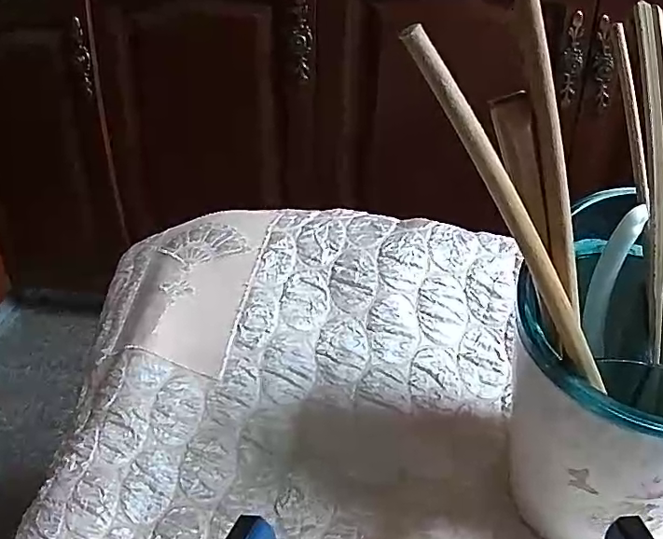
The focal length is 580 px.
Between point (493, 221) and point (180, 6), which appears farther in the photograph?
point (493, 221)

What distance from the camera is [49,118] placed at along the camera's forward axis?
39.15 inches

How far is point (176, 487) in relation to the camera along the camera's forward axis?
27.8 cm

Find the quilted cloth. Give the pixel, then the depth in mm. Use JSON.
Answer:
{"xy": [342, 390], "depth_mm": 317}

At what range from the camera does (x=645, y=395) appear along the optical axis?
0.678 feet

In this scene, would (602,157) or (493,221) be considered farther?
(493,221)

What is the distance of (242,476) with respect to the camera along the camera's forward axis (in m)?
0.28

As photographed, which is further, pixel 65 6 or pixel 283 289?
pixel 65 6

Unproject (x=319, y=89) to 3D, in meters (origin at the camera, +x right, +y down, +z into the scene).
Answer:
(-0.027, -0.286, 0.877)

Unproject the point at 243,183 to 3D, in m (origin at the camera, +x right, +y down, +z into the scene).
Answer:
(-0.157, -0.155, 1.003)

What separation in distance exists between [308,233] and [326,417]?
13.1cm

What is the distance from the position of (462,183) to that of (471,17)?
0.28 m

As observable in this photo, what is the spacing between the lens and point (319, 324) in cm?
34.4

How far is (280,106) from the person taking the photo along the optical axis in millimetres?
907

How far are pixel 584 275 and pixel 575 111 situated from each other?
2.168ft

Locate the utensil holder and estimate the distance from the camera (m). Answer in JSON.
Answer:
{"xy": [633, 427], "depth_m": 0.165}

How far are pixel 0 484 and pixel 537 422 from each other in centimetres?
105.6

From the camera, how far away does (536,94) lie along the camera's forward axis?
13.3 cm

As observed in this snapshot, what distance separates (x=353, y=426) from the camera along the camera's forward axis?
0.988 feet
